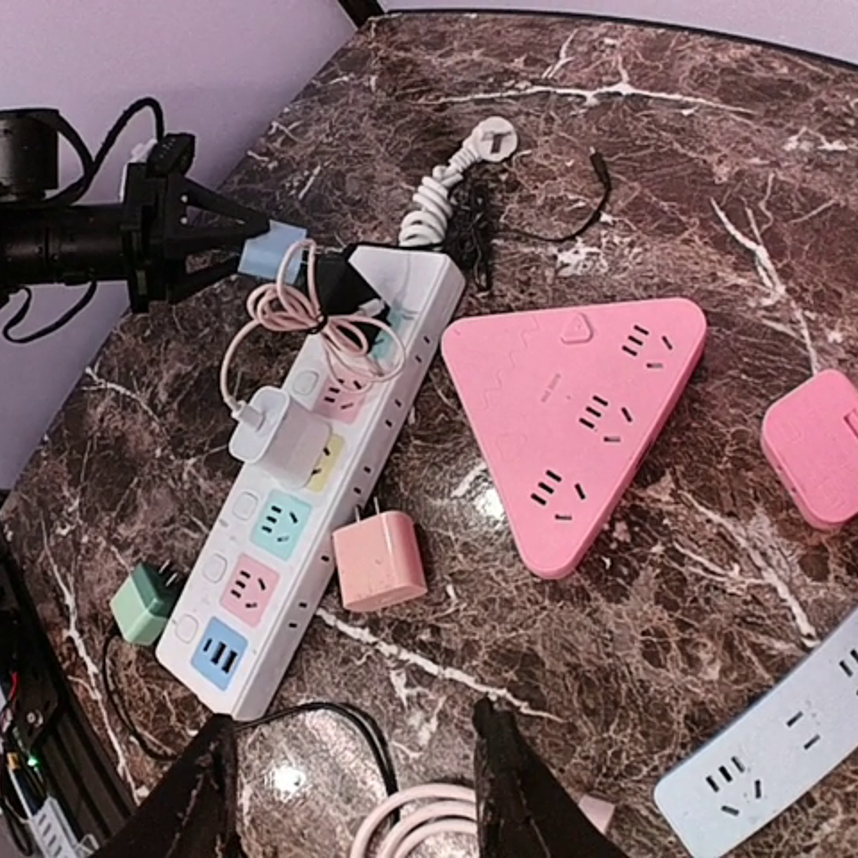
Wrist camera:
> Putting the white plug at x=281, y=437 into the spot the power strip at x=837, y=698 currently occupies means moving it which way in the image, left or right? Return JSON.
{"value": "right"}
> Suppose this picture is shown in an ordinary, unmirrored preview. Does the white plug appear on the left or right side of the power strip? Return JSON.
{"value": "left"}
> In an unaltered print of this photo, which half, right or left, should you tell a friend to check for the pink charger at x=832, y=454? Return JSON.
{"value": "right"}
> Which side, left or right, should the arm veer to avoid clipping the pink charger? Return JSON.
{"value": "left"}
